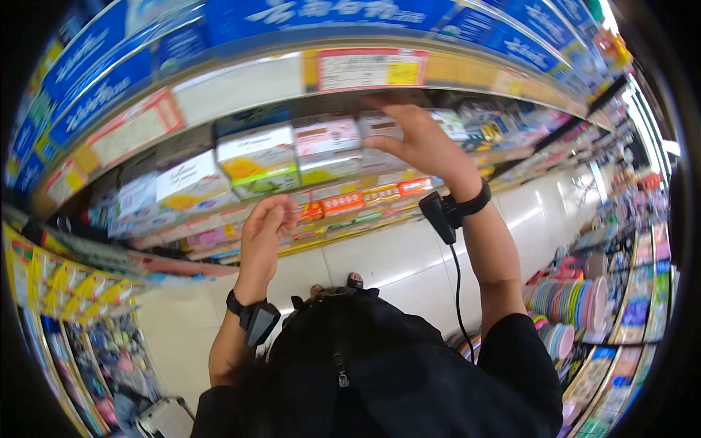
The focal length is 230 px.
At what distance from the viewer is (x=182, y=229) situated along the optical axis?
1.144 ft

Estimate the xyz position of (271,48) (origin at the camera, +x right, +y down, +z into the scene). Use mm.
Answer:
(-48, -112, 114)

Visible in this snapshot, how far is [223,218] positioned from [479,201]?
41.1cm

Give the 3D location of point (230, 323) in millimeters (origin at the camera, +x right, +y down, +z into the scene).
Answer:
(-168, 161, 274)

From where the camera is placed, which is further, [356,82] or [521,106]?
[521,106]

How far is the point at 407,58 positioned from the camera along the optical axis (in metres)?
0.146

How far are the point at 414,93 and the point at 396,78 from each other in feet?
0.914

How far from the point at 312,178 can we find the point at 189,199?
20.0cm

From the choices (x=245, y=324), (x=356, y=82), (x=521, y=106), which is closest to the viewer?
(x=356, y=82)

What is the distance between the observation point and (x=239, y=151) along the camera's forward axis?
245mm

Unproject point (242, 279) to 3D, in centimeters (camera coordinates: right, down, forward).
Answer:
(-13.8, 8.9, 27.6)

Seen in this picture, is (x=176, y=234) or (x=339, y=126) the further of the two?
(x=176, y=234)

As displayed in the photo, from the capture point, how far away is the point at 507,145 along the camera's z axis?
0.448m

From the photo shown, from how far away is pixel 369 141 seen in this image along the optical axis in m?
0.270

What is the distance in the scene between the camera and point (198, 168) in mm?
237

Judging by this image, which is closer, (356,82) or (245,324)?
(356,82)

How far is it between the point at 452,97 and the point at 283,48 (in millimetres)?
343

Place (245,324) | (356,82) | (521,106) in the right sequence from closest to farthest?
(356,82) < (245,324) < (521,106)

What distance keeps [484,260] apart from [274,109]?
37.0cm

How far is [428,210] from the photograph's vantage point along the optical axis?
0.278 metres

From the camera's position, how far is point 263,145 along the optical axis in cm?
25.2

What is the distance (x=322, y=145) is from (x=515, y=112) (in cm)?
44.4

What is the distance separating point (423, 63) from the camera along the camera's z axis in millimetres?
152
